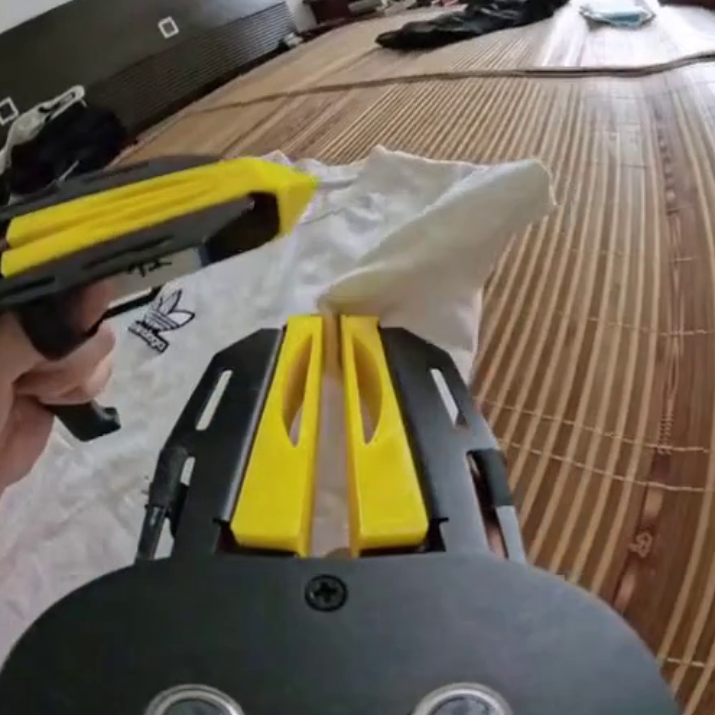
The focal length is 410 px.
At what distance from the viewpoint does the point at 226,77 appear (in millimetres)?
1393

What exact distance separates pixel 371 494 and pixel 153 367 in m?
0.31

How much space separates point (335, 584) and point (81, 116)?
3.765 ft

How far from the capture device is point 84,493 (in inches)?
10.20

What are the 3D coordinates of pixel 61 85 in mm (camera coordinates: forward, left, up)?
(947, 1026, 878)

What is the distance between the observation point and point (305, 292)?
1.117ft

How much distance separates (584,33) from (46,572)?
114.6 cm

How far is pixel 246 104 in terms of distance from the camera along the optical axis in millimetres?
841

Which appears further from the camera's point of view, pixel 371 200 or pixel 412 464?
pixel 371 200

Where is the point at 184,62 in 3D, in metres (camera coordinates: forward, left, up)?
(1.243, 0.698, 1.148)

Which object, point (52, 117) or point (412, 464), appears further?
point (52, 117)

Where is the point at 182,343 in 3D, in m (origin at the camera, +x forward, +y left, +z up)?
(0.337, 0.152, 0.009)

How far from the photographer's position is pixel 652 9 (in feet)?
1.92

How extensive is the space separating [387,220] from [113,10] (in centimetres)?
157.5

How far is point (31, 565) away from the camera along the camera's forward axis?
0.739ft

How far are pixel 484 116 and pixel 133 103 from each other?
4.514 ft

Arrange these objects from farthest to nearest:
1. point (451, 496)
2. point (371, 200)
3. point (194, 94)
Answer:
1. point (194, 94)
2. point (371, 200)
3. point (451, 496)

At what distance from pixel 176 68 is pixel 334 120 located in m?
1.18

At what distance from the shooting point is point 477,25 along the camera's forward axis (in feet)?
2.58

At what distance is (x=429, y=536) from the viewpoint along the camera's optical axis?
0.226 feet

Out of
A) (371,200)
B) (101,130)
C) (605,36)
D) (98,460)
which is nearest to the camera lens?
(98,460)

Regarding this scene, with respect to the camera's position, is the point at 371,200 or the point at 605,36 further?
the point at 605,36

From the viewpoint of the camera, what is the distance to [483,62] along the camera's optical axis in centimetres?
60.6
